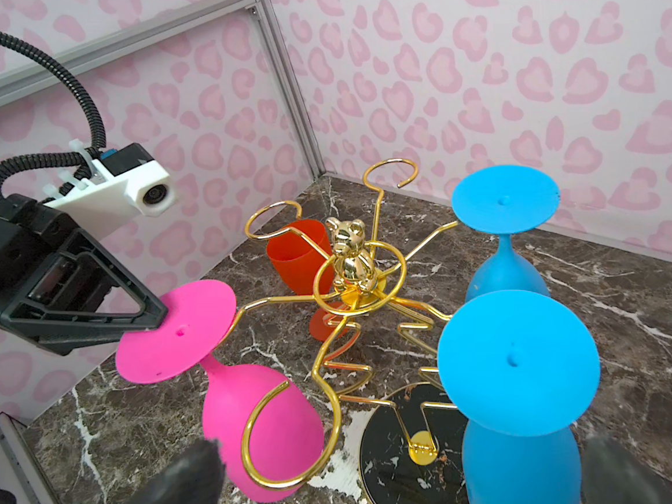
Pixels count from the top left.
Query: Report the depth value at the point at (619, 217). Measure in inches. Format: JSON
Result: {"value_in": 22.6}
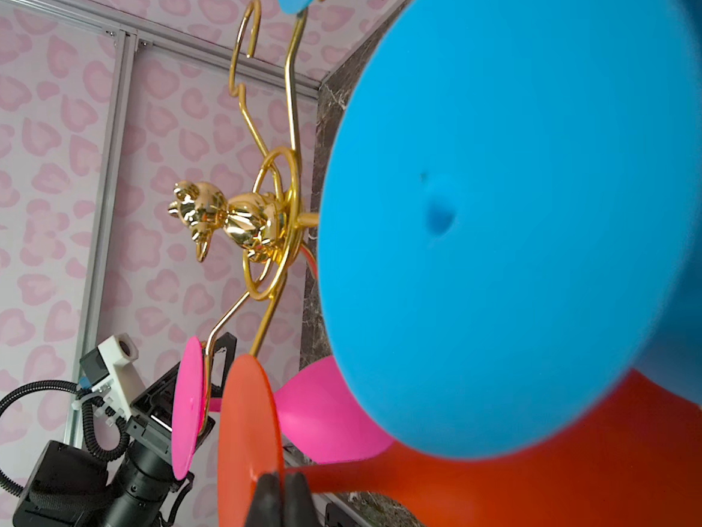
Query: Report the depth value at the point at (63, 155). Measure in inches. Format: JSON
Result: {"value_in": 25.2}
